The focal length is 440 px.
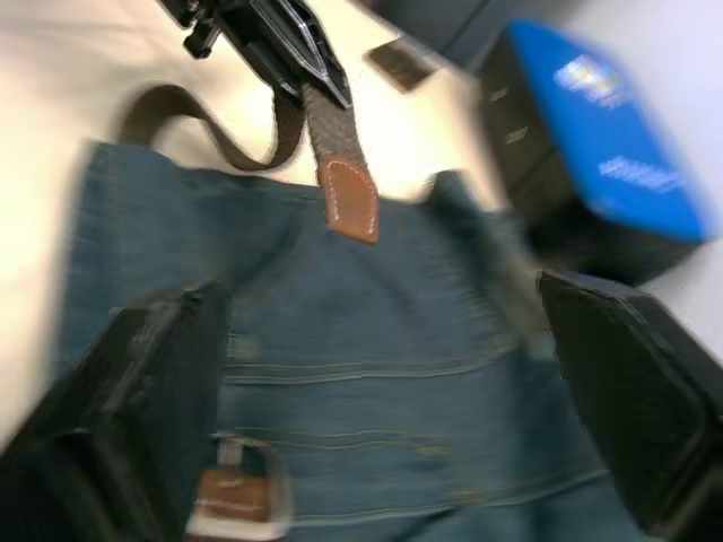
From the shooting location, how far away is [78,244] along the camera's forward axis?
9.18 inches

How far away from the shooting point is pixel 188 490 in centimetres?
7.4

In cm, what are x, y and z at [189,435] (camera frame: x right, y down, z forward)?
(-2.9, 2.8, 7.4)

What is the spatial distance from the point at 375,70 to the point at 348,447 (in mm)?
511

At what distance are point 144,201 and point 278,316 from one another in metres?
0.105

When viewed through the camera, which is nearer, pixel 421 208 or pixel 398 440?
pixel 398 440

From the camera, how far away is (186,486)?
2.88 inches

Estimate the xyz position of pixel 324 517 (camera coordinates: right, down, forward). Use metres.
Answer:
(-0.016, 0.113, 0.199)

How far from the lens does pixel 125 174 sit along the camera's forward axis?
0.867 ft

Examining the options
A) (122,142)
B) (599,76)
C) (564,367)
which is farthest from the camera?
(599,76)

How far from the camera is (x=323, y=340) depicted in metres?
0.265

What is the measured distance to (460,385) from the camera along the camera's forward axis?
30.3cm

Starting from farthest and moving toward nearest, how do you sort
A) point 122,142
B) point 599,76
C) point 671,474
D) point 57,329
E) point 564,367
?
point 599,76, point 122,142, point 57,329, point 564,367, point 671,474

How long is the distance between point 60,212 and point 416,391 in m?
0.229

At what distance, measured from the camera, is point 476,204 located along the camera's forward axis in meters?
0.347

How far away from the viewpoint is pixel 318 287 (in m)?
0.285

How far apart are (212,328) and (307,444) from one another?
0.145m

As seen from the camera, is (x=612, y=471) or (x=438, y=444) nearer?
(x=612, y=471)

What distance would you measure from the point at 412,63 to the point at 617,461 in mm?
688

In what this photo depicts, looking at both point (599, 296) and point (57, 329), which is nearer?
point (599, 296)

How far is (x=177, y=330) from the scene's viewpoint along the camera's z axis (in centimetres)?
7.1

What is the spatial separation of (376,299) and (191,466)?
0.238 meters

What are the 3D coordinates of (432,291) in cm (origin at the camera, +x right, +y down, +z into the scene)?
(5.4, 1.8, 33.7)
